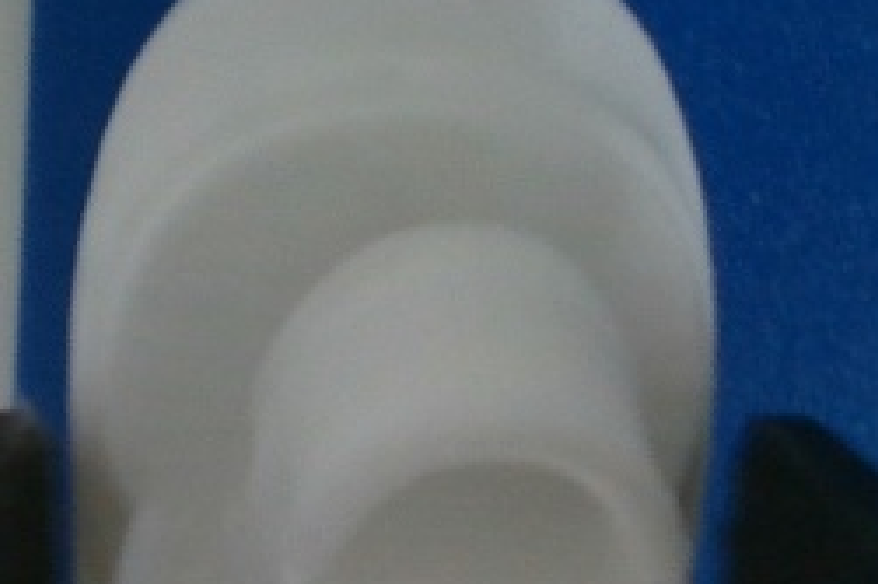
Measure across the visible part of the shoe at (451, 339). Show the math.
True size ≈ 5.0 cm
Edges: (75, 325), (711, 349)
Apparent size = sqrt((711 - 75)^2 + (349 - 325)^2) = 636 px
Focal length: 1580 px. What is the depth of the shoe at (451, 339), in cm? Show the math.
Depth = focal length * true size / apparent size = 1580 * 5.0 / 636 = 12.4 cm
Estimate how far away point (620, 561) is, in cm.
10.5
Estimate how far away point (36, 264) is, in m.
0.13
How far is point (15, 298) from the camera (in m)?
0.13
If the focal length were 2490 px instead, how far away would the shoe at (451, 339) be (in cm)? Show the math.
Depth = focal length * true size / apparent size = 2490 * 5.0 / 636 = 19.6 cm
